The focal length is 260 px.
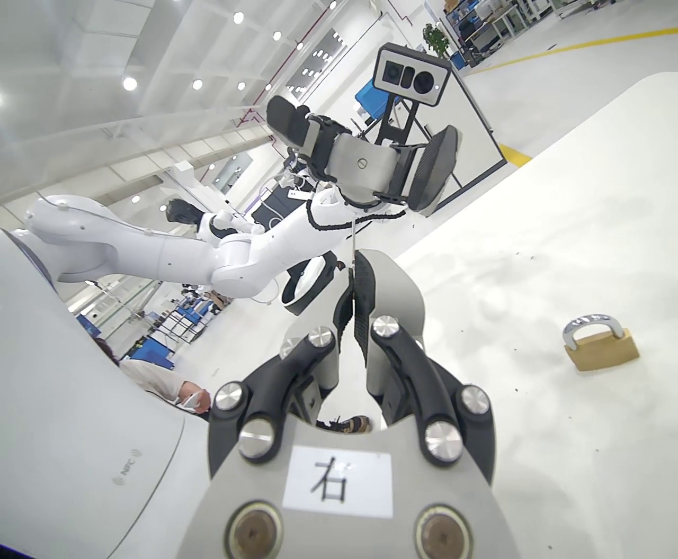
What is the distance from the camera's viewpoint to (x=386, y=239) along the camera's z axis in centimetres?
264.7

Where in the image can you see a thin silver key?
(354, 249)

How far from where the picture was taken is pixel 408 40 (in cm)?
515.1

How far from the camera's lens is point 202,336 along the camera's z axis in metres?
5.075

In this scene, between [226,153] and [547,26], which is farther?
[226,153]

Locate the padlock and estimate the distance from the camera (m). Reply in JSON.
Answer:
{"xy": [601, 346], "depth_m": 0.177}

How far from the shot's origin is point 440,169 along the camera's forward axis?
0.552 feet

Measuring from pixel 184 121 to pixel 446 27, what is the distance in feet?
18.162

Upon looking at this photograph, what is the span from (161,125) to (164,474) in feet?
19.647

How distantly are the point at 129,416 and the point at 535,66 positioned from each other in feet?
15.075

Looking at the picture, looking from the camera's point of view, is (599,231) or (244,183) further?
(244,183)

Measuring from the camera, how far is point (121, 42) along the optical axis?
110.22 inches

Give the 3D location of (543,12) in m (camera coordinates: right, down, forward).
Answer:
(3.618, -4.669, 4.096)

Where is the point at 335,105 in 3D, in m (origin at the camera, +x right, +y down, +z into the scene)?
(-0.210, -3.803, 5.836)

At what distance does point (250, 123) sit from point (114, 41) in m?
3.676

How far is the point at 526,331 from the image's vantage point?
258 mm

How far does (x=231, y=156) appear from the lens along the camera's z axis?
223.42 inches

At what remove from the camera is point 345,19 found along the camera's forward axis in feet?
16.973

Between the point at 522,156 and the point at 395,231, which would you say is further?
the point at 395,231
